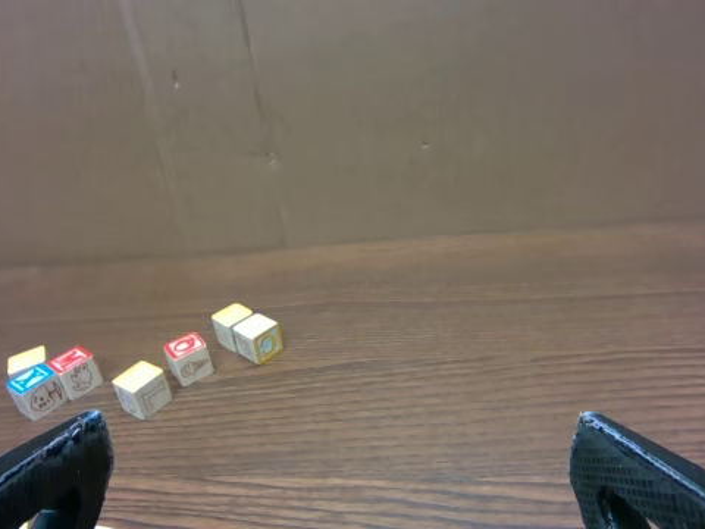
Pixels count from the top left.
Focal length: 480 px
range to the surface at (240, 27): 54.0 cm
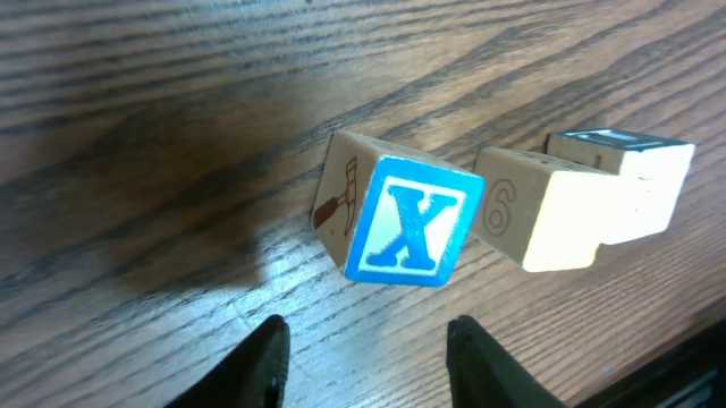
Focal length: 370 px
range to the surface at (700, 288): 21.6 cm
